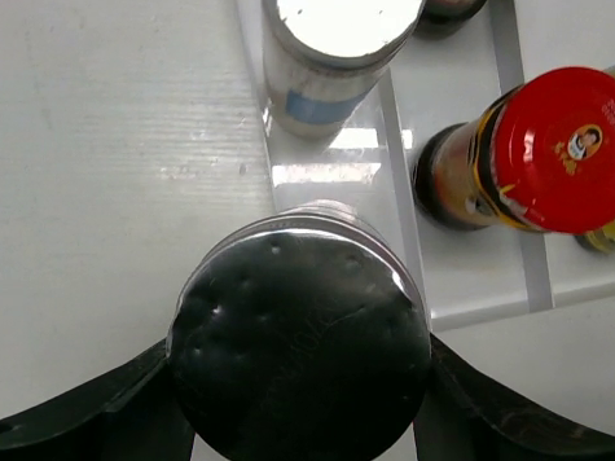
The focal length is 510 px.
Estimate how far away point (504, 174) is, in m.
0.20
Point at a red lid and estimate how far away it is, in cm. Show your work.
Position in the image: (571, 140)
Opposite edges: (572, 67), (572, 232)
Apparent size = 232 - 67 = 165 px
True size: about 6.5 cm
Depth = focal length * true size / apparent size = 510 * 6.5 / 165 = 20.1 cm
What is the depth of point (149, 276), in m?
0.32
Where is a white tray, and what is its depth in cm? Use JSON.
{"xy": [548, 18], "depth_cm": 33.0}
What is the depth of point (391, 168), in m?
0.33
